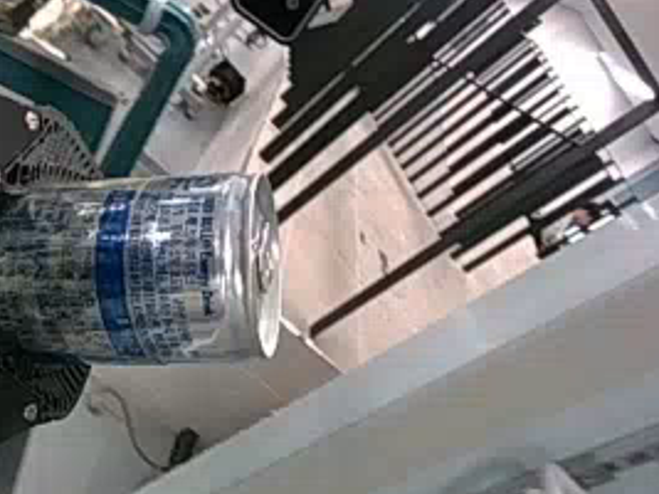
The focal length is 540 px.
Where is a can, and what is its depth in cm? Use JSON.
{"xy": [114, 272], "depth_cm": 13.4}
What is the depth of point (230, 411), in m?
1.391
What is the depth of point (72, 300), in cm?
13.7
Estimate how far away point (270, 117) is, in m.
2.004
